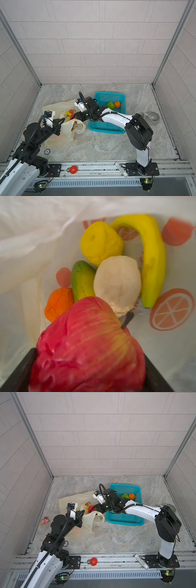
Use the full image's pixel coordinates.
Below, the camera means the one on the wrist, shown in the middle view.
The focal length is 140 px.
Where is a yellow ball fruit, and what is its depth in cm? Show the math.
Pixel: (101, 242)
Edges: (82, 251), (118, 234)
Span in pixels = √((118 − 82)² + (251 − 234)²) = 40 px
Actual span ≈ 6.2 cm
Depth = focal length × actual span / span in pixels = 140 × 6.2 / 40 = 21.7 cm
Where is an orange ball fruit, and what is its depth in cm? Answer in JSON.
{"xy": [59, 306], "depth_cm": 24.2}
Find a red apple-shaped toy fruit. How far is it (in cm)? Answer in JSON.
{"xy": [89, 348], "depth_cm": 6.9}
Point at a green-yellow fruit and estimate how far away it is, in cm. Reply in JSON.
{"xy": [82, 280], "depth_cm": 22.6}
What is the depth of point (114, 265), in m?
0.190
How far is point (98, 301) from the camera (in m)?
0.092
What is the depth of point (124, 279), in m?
0.181
